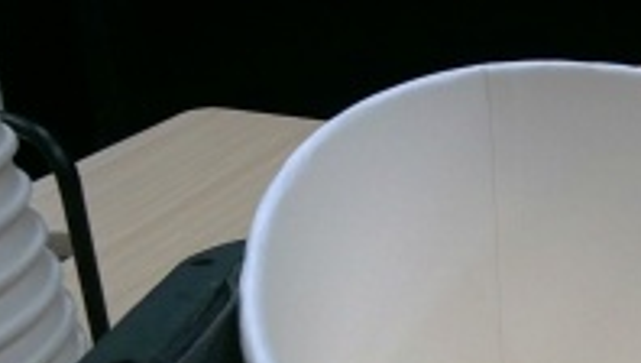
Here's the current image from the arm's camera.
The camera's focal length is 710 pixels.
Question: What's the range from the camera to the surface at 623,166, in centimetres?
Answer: Looks like 10.4 centimetres.

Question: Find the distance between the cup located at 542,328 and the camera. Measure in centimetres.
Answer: Roughly 13.6 centimetres from the viewpoint.

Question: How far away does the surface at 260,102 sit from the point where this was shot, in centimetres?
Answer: That's 135.7 centimetres.

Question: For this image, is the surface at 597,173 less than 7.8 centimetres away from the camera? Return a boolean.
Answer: False

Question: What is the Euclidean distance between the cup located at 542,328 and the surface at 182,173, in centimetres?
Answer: About 41.2 centimetres.

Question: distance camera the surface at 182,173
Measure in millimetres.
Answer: Looks like 522 millimetres.

